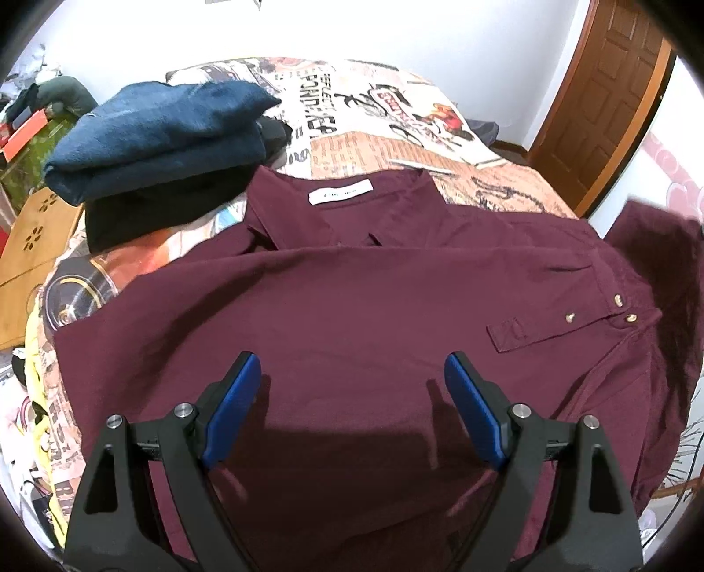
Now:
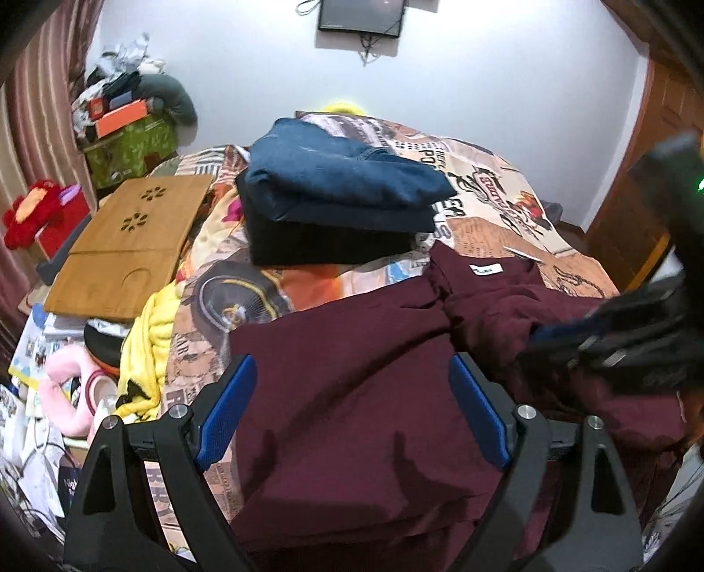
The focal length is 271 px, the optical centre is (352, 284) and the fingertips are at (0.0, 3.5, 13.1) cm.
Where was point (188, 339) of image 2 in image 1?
[45, 350]
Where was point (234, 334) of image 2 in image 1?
[56, 338]
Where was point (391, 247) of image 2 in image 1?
[229, 189]
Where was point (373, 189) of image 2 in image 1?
[153, 133]
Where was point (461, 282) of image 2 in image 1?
[278, 214]
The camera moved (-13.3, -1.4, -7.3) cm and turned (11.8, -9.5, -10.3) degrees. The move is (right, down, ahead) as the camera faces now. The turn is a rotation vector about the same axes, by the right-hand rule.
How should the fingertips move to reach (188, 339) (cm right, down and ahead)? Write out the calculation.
Same point in image 1: (45, 350)
Lens distortion: too large to triangulate
Depth by eye ≈ 24.0 cm
Right of the camera ≈ -17.0 cm
Down from the camera ≈ 5.6 cm
From the fingertips = (right, down, depth) - fingertips = (-17.0, 5.6, 24.0) - (0.0, 3.5, 13.1) = (-17.0, 2.1, 10.9) cm
Would the fingertips close on that exact spot? no
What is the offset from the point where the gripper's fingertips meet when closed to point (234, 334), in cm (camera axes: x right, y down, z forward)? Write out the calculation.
Same point in image 1: (56, 338)
Lens distortion: too large to triangulate
Depth by eye ≈ 22.8 cm
Right of the camera ≈ -10.8 cm
Down from the camera ≈ 4.5 cm
From the fingertips = (right, down, depth) - fingertips = (-10.8, 4.5, 22.8) - (0.0, 3.5, 13.1) = (-10.8, 1.0, 9.7) cm
Would the fingertips close on that exact spot? no
